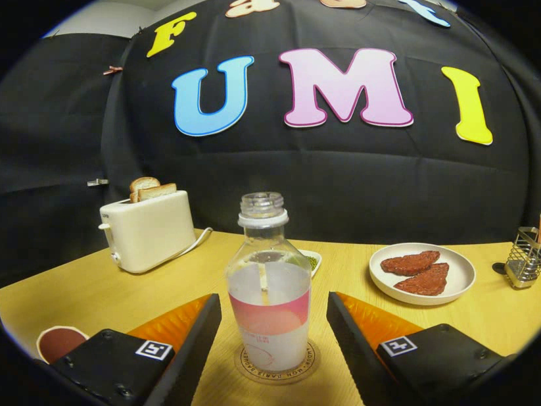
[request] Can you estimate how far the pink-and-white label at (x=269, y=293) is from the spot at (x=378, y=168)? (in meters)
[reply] 0.468 m
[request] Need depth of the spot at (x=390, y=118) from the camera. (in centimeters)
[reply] The depth is 43.2 cm.
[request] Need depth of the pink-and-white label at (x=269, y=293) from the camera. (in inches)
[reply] 4.3 in from the camera.
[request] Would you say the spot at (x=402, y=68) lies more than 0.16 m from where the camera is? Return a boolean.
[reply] True
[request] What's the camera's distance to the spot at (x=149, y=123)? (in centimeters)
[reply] The depth is 72.0 cm.
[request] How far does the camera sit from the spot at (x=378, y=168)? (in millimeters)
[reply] That's 468 mm.
